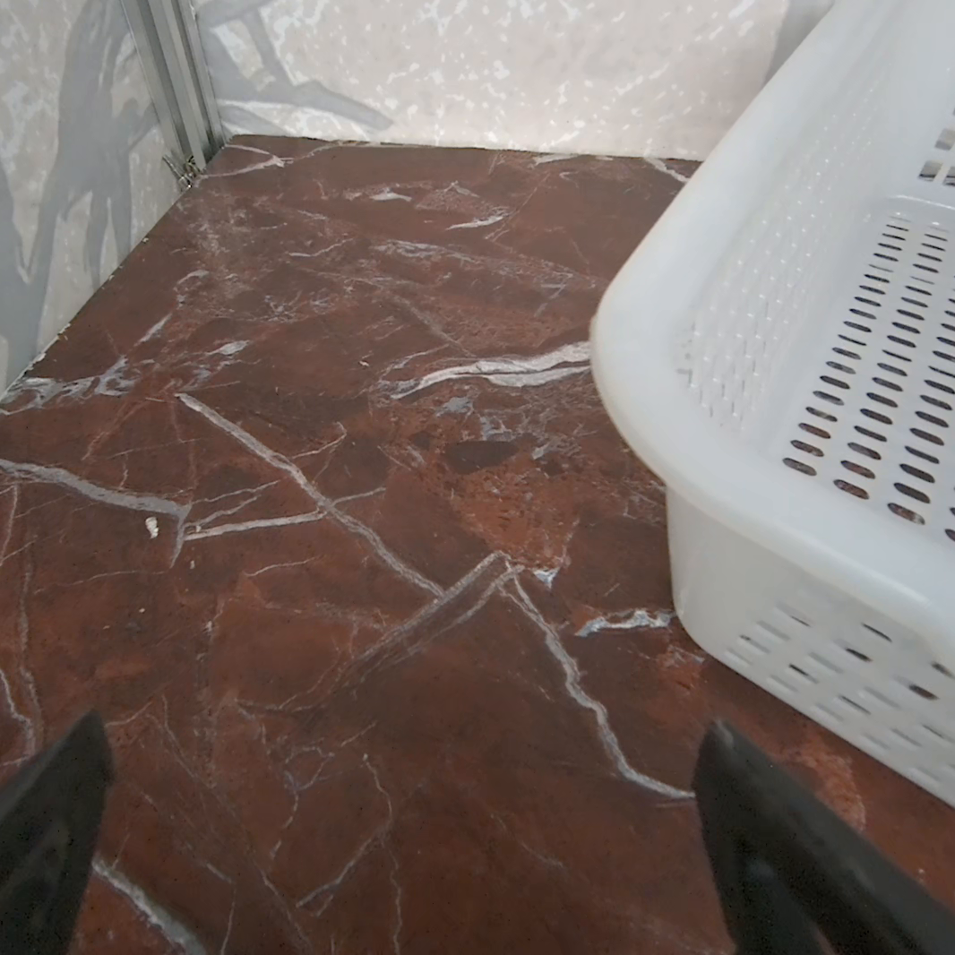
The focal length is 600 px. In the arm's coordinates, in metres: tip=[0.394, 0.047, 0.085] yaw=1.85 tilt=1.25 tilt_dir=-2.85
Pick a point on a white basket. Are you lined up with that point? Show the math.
White basket: pixel (930, 325)
Where the gripper would land if lowered straight down: (409, 873)
Gap right in the image ≈ 0.232 m
Gap up in the image ≈ 0.177 m
Image right, in the arm's axes = (cos(yaw), sin(yaw)) = (cos(1.85), sin(1.85)) = (-0.276, 0.961)
Image up, in the arm's axes = (-sin(yaw), cos(yaw)) = (-0.961, -0.276)
Move = gap right * image right + gap up * image up = 0.232 * (-0.276, 0.961) + 0.177 * (-0.961, -0.276) = (-0.234, 0.174) m
Target = tip + move = (0.394, 0.047) + (-0.234, 0.174) = (0.160, 0.221) m
Length of the move = sqrt((-0.234)^2 + 0.174^2) = 0.292 m
Lined up (within 0.02 m)? 0.292 >= 0.02, so no
